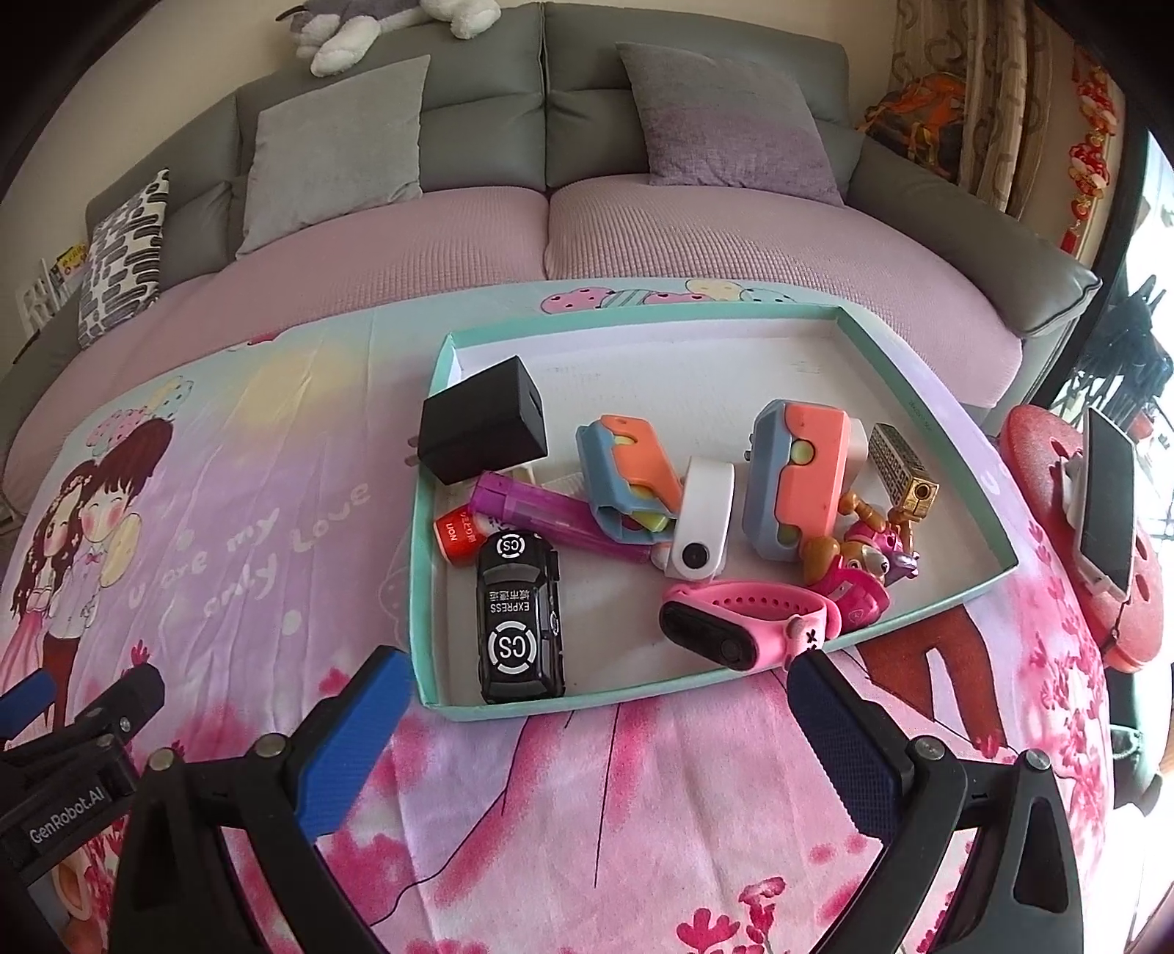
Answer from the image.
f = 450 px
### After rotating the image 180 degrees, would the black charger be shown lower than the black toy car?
yes

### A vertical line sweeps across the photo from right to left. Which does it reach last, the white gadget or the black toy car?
the black toy car

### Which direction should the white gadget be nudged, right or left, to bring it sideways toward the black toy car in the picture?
left

